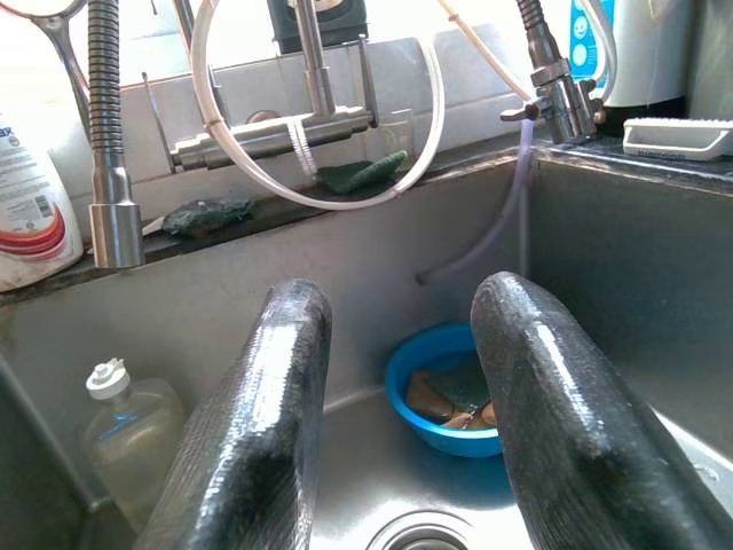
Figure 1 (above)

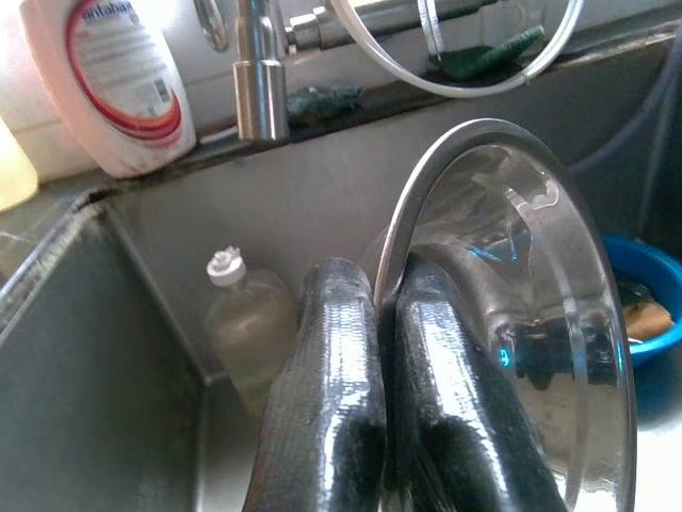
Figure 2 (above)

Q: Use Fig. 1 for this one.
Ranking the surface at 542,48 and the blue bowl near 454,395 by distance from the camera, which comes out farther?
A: blue bowl near 454,395
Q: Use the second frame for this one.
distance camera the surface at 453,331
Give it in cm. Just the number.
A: 6.6
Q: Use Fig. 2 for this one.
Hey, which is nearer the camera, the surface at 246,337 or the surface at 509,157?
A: surface at 509,157
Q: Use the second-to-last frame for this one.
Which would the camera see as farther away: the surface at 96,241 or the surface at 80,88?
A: surface at 80,88
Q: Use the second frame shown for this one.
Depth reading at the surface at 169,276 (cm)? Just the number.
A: 36.6
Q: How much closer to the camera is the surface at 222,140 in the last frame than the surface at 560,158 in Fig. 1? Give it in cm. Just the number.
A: 6.4
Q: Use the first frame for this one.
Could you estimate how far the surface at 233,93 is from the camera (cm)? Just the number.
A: 41.4
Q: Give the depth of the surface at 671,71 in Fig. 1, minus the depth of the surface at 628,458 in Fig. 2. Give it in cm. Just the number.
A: 24.0
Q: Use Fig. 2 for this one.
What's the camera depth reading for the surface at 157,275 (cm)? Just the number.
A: 36.2
